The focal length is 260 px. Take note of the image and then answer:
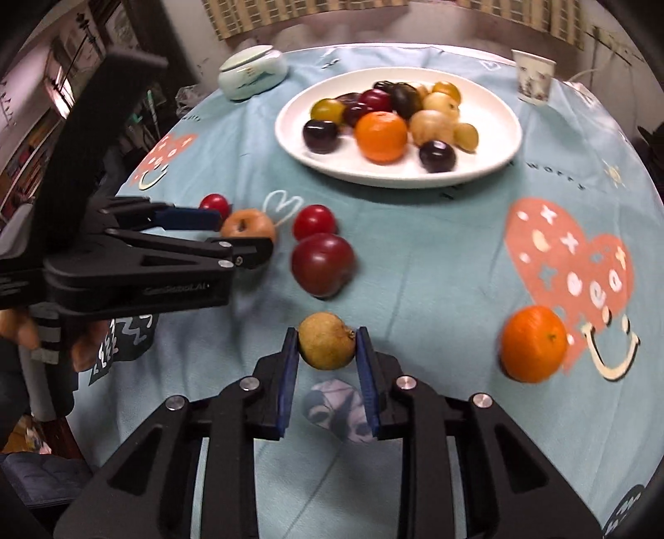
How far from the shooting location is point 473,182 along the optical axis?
0.182 m

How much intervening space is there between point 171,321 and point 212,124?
0.343 metres

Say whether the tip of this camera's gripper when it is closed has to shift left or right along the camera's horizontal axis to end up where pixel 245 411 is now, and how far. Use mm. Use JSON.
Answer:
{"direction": "left", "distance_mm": 25}

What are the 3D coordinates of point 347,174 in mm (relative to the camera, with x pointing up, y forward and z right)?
(67, 169, 13)

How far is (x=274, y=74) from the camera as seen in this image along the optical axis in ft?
1.147

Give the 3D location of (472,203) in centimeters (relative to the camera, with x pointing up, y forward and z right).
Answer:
(5.2, 17.2, 11.3)

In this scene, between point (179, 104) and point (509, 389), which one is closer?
point (509, 389)

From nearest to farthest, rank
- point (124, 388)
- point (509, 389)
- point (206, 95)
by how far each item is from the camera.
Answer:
point (509, 389)
point (124, 388)
point (206, 95)

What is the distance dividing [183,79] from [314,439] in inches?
69.18

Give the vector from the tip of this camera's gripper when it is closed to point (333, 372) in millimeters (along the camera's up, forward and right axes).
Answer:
(-24, 16, 2)

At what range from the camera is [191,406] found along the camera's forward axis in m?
0.062

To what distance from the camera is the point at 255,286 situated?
7.19 inches

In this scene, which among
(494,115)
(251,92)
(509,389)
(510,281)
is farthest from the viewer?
(251,92)

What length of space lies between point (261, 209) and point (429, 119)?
0.169 meters

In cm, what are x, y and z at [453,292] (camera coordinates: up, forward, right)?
(-1.3, 14.7, 7.9)

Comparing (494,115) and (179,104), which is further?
(179,104)

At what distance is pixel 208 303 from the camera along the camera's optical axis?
0.104m

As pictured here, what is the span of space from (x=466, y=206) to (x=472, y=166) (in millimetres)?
44

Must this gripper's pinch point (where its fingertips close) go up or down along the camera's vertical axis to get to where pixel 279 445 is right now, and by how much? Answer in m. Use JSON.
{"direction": "down", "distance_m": 0.070}

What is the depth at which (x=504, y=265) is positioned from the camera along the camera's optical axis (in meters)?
0.144

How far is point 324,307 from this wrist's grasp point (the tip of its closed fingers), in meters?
0.037

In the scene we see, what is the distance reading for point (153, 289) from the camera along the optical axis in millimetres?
84

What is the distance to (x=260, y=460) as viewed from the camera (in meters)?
0.123

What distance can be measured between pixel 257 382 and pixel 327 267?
8.3 centimetres

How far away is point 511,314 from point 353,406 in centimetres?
11.4

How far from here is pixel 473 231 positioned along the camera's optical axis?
162mm

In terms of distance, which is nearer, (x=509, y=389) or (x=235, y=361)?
(x=509, y=389)
